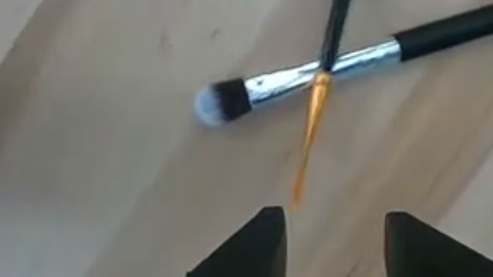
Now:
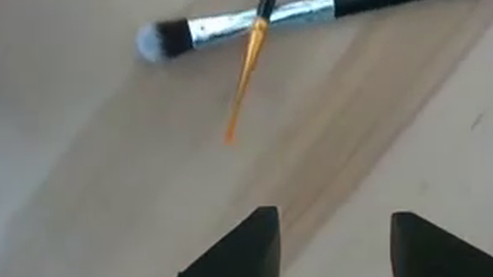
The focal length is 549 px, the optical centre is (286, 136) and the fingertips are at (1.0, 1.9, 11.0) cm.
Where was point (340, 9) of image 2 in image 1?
[405, 53]
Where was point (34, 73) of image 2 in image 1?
[87, 151]
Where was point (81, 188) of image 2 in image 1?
[142, 261]
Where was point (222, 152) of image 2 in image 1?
[286, 212]
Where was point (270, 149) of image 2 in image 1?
[337, 205]
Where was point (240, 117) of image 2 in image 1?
[306, 175]
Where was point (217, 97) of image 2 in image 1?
[279, 155]
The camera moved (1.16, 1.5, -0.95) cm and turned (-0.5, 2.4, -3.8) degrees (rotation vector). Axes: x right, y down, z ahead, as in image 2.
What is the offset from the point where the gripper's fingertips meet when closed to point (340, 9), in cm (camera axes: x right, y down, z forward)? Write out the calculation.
In image 1: (405, 53)
Lens distortion: small
Without the rotation = (405, 53) rotated by (0.5, -2.4, 3.8) degrees = (387, 56)
Disparity in x = 387 - 340 = 47 px
Pixels from centre = 387 - 286 = 101 px
Depth = (focal length * move right - pixels from centre * move ahead) / disparity = (549 * 1.16 - 101 * (-0.95)) / 47 = (636.84 - (-95.95)) / 47 = 732.79 / 47 = 15.6 cm
Right of the camera = (x - centre x) * depth / focal length = (340 - 286) * 15.6 / 549 = 1.5 cm
Down from the camera = (y - centre y) * depth / focal length = (9 - 136) * 15.6 / 549 = -3.6 cm
Offset = (right, down, depth) - fingertips = (1.5, -3.6, 15.6) - (1.0, 1.9, 11.0) = (0.5, -5.5, 4.6) cm
If I closed now, would that point be between the fingertips? no
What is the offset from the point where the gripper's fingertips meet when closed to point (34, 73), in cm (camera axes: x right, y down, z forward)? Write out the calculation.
In image 1: (87, 151)
Lens distortion: small
Without the rotation = (87, 151) rotated by (0.5, -2.4, 3.8) degrees = (60, 132)
Disparity in y = 132 - 73 = 59 px
Pixels from centre = 132 - 136 = -4 px
Depth = (focal length * move down - pixels from centre * move ahead) / disparity = (549 * 1.5 - (-4) * (-0.95)) / 59 = (823.5 - 3.8) / 59 = 819.7 / 59 = 13.9 cm
Right of the camera = (x - centre x) * depth / focal length = (34 - 286) * 13.9 / 549 = -6.4 cm
Down from the camera = (y - centre y) * depth / focal length = (73 - 136) * 13.9 / 549 = -1.6 cm
Offset = (right, down, depth) - fingertips = (-6.4, -1.6, 13.9) - (1.0, 1.9, 11.0) = (-7.4, -3.5, 2.9) cm
If I closed now, would that point be between the fingertips? no
